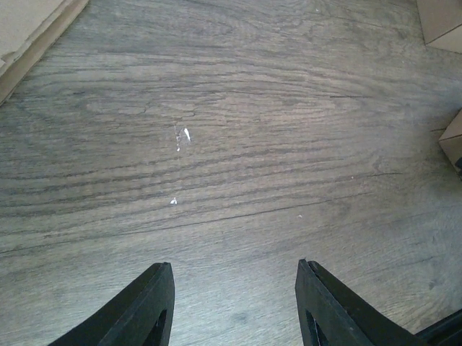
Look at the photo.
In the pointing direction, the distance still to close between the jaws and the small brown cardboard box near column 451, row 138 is 0.316 m.
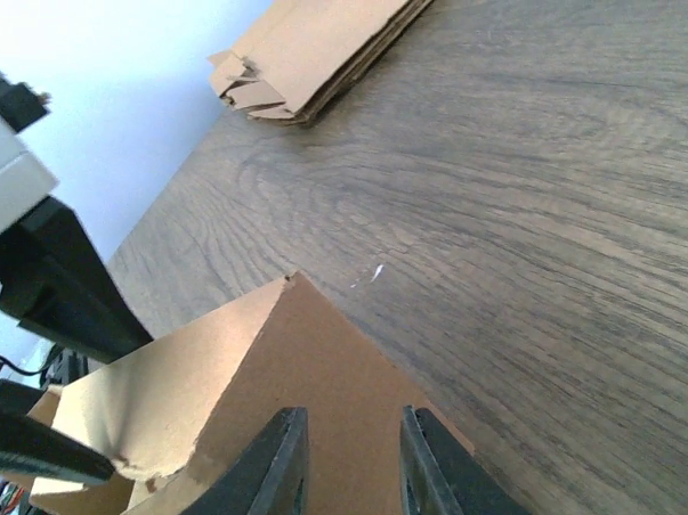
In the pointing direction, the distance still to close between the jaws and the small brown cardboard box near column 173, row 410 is 0.032 m.
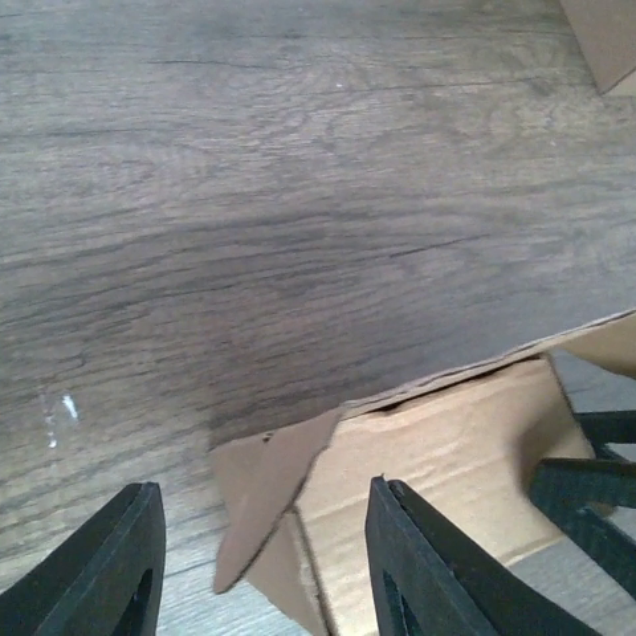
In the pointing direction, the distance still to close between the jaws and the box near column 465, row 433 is 0.063 m.
